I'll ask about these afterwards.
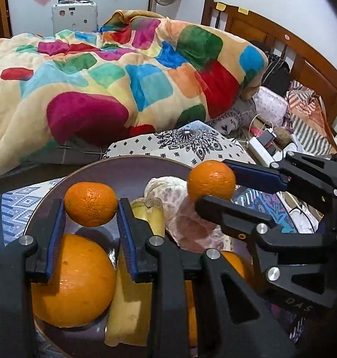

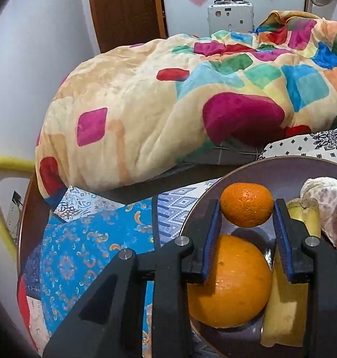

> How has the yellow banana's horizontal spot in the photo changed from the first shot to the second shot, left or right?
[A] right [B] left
A
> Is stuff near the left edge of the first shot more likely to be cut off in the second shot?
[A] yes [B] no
B
